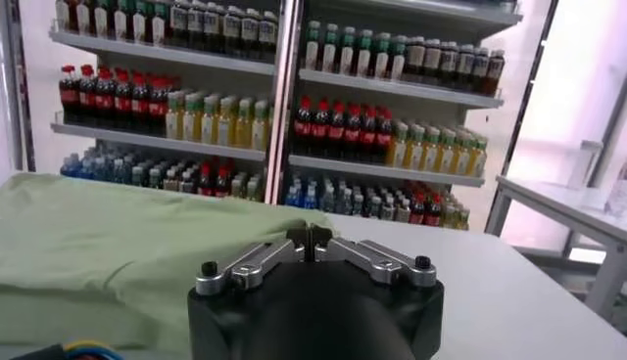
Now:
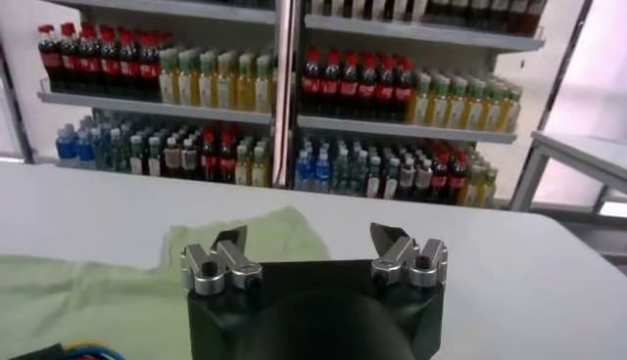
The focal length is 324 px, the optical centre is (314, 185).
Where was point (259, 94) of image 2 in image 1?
[255, 134]
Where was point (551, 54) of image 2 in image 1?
[509, 111]
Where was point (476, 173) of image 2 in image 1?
[450, 213]
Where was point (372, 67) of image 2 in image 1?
[357, 115]
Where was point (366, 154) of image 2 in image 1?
[351, 192]
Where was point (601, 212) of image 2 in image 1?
[569, 257]
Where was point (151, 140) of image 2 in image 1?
[151, 171]
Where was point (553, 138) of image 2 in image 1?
[514, 182]
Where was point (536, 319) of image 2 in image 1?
[472, 296]
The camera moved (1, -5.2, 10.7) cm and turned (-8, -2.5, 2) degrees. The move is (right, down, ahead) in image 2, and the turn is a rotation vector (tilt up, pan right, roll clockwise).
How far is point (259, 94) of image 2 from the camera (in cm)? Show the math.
In image 1: (255, 134)
Lens distortion: small
With the camera's turn undone = (255, 134) rotated by (8, 2.5, -2) degrees = (265, 89)
Disparity in x = 265 − 259 = 6 px, too small to triangulate
Depth by eye ≈ 125.3 cm
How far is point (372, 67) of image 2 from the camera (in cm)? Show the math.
In image 1: (357, 115)
Lens distortion: small
With the camera's turn undone = (357, 115) rotated by (8, 2.5, -2) degrees = (370, 63)
Disparity in y = 63 − 67 = -4 px, too small to triangulate
Depth by eye ≈ 124.7 cm
